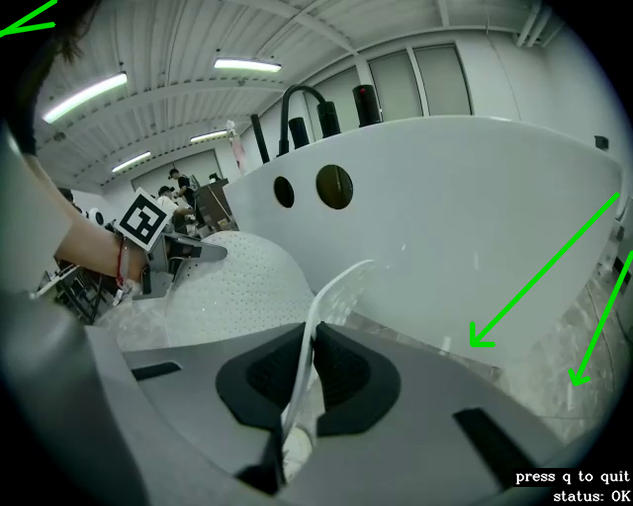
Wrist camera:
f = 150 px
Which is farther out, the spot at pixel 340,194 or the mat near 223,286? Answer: spot at pixel 340,194
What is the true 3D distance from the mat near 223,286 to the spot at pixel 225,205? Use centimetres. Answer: 225.9
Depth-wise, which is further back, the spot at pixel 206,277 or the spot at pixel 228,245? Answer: spot at pixel 228,245
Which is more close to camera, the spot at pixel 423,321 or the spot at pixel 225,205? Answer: spot at pixel 423,321
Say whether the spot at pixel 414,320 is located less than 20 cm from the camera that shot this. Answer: No.
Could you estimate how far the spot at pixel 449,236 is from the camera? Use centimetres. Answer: 21.3
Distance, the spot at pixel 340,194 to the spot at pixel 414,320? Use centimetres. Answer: 40.3
